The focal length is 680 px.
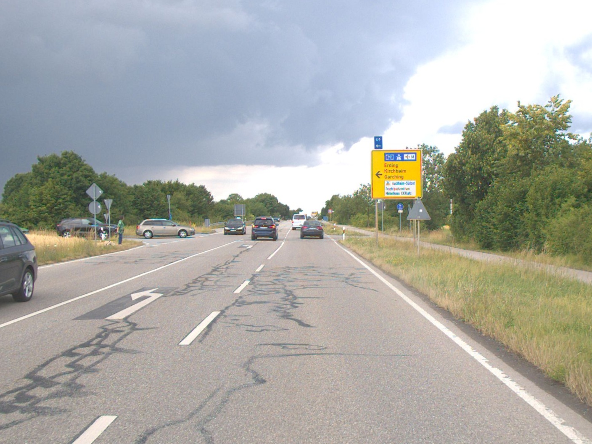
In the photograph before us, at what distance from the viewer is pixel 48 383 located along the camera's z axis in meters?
6.31

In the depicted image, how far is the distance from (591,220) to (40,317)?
19.9 m

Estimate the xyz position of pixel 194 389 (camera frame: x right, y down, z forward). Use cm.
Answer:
(-92, 145, 621)

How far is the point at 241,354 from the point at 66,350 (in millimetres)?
2010

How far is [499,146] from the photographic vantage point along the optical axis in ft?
135

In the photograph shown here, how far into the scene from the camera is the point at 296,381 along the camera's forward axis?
6596 millimetres

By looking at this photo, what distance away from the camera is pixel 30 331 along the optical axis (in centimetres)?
939

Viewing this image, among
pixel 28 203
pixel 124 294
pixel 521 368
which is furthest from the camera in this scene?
pixel 28 203

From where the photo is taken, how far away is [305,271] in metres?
19.8

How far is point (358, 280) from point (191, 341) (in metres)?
8.89

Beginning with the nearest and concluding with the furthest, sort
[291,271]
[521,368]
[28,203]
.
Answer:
[521,368] → [291,271] → [28,203]

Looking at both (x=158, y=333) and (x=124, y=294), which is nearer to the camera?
(x=158, y=333)

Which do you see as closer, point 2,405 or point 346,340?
point 2,405

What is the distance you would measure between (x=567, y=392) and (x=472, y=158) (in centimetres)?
3633

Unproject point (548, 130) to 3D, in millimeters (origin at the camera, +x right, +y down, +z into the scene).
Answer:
(12930, -4499, 34254)

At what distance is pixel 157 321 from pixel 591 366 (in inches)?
244

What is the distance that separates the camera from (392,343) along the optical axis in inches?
331

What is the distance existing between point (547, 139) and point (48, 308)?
29.4m

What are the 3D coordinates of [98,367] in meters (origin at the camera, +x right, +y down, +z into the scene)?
(-2.00, 1.41, 6.99)

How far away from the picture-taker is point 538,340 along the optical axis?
7370 millimetres

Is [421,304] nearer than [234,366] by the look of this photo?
No

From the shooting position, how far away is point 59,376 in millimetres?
6582

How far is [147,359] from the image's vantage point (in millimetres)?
7411
